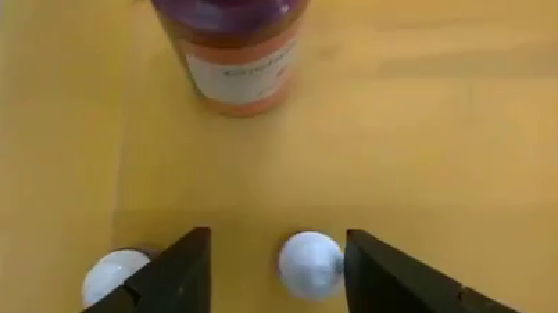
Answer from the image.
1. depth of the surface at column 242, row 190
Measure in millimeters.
154 millimeters
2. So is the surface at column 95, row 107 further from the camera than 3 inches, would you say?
Yep
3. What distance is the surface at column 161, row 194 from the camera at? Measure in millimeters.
152 millimeters
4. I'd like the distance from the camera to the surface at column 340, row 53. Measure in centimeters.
16.3 centimeters
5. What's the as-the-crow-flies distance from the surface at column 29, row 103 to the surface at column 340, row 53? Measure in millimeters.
112 millimeters
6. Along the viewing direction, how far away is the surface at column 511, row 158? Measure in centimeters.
16.2 centimeters
